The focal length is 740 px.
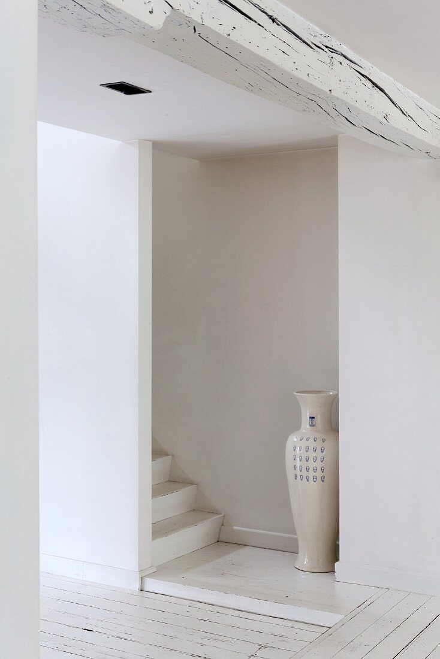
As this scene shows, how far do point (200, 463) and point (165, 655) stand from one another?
195 centimetres

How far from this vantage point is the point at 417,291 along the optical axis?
4.12 metres

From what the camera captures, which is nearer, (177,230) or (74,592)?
(74,592)

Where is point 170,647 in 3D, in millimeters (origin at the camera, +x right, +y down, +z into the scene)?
(-238, 1533, 3570)

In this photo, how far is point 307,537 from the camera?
4488 mm

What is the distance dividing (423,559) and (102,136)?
2.99 m

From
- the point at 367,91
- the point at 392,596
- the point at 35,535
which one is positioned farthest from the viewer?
the point at 392,596

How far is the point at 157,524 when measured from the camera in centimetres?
496

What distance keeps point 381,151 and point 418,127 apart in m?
0.80

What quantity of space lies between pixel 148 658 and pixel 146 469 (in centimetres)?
118

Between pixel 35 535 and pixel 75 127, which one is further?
pixel 75 127

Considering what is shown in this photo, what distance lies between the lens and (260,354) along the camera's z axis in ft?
16.7

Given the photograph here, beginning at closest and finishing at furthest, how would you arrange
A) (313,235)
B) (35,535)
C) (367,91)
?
1. (35,535)
2. (367,91)
3. (313,235)

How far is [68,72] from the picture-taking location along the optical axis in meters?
2.97

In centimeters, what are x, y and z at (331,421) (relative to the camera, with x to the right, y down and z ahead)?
(73, 60, 481)

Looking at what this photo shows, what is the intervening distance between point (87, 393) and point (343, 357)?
156 centimetres

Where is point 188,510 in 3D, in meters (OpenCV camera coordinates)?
(-0.23, 1.30, 5.32)

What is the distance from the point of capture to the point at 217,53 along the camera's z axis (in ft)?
6.73

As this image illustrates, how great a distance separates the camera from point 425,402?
13.5 ft

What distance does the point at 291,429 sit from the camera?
501 cm

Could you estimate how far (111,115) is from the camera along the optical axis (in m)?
3.75

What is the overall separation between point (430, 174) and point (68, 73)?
2.08 meters

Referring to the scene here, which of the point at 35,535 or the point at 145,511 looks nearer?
the point at 35,535
